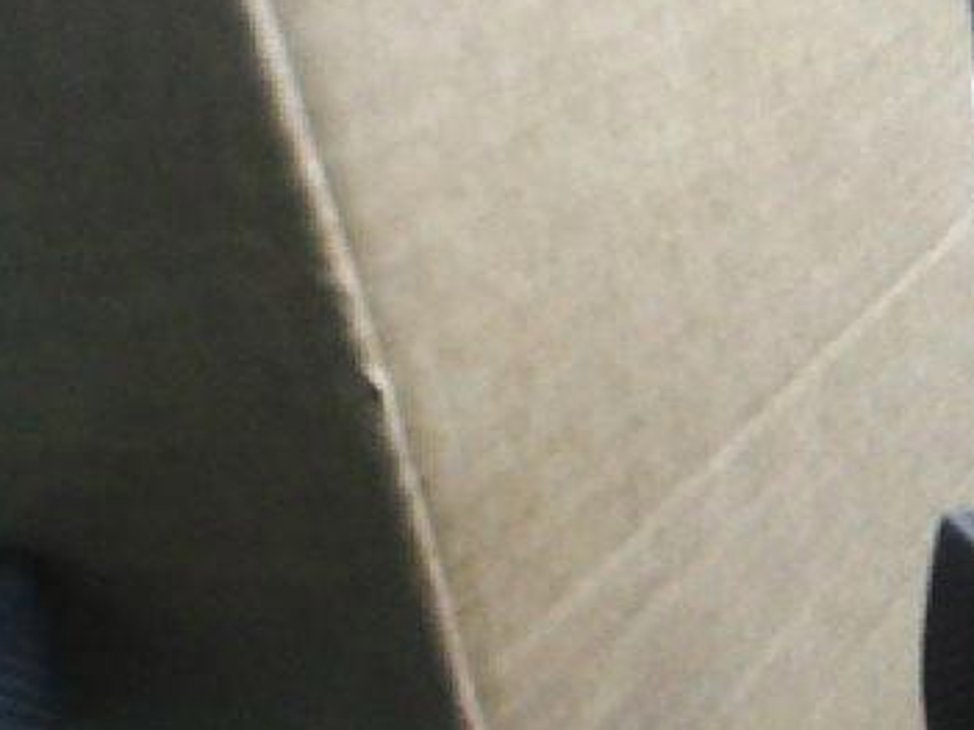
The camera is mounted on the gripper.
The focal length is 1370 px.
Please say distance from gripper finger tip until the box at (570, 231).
Approx. 3.6 cm
